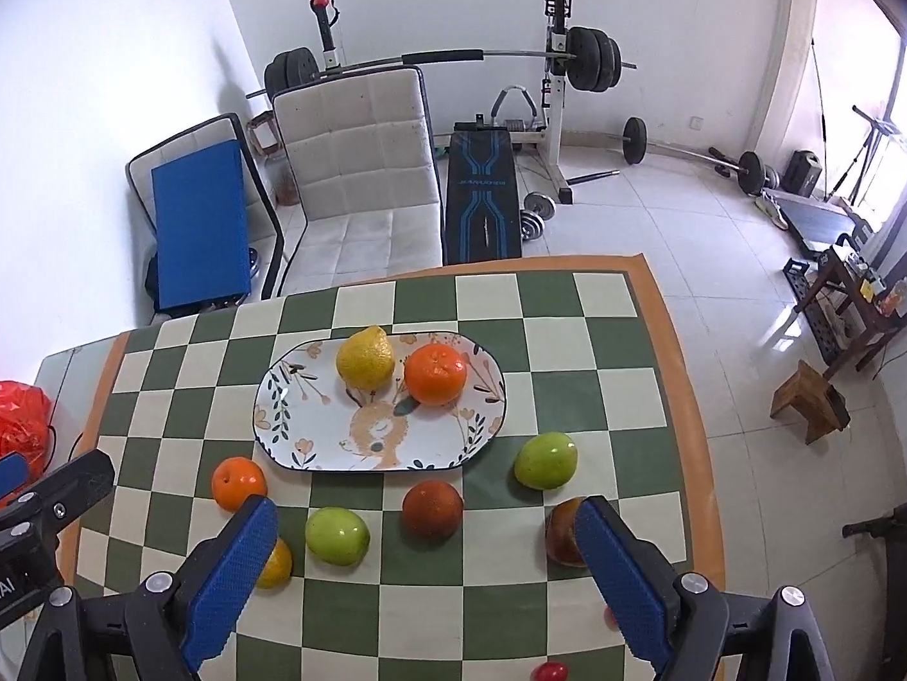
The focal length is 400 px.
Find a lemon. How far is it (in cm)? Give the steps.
Location: (364, 363)
Endpoints: (355, 333), (375, 388)
Span in pixels = √((375 − 355)² + (388 − 333)²) = 59 px
Actual span ≈ 5.9 cm
Depth = focal length × actual span / span in pixels = 400 × 5.9 / 59 = 40.0 cm
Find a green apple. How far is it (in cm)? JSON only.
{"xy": [336, 534], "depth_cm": 32.5}
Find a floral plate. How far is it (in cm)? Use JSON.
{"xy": [311, 421], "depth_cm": 42.4}
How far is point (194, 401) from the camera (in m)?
0.467
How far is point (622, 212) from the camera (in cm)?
154.4
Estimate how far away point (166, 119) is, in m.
0.922
